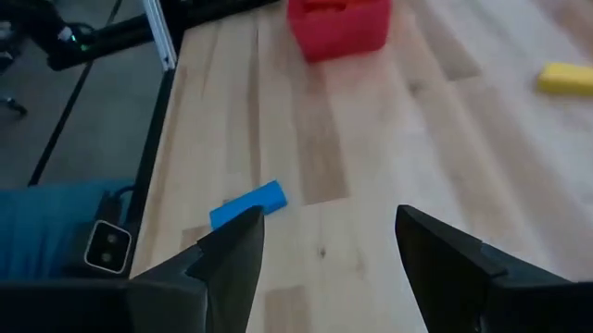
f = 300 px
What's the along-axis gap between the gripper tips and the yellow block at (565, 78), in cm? 19.8 cm
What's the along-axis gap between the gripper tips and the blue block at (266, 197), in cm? 16.8 cm
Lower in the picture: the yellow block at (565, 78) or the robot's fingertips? the robot's fingertips
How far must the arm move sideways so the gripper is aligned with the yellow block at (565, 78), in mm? 239 mm right
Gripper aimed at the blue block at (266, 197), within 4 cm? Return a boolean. false
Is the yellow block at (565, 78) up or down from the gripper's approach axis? up
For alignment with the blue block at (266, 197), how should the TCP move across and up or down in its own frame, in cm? 4.3 cm left, 7.4 cm down
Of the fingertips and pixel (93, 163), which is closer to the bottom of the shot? the fingertips
